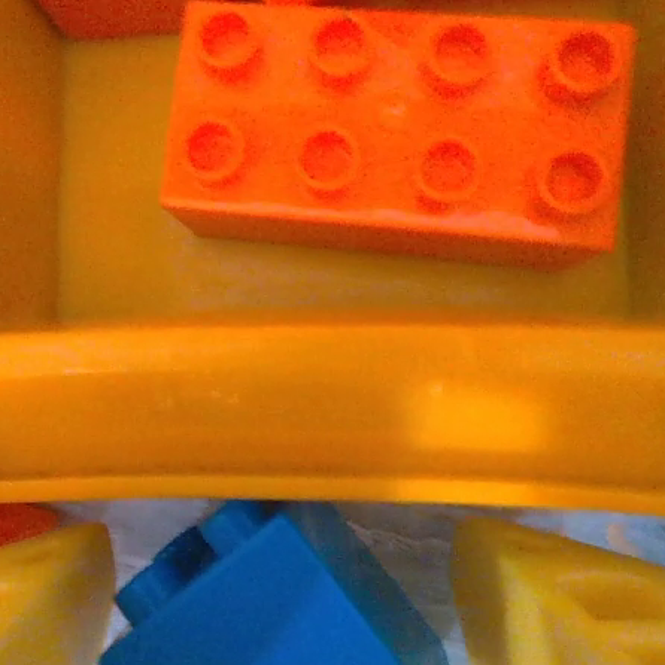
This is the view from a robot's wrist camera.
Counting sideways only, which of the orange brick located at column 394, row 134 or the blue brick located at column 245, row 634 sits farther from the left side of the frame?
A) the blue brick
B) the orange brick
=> B)
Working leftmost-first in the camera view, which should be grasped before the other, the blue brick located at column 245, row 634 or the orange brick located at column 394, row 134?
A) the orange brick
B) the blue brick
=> B)
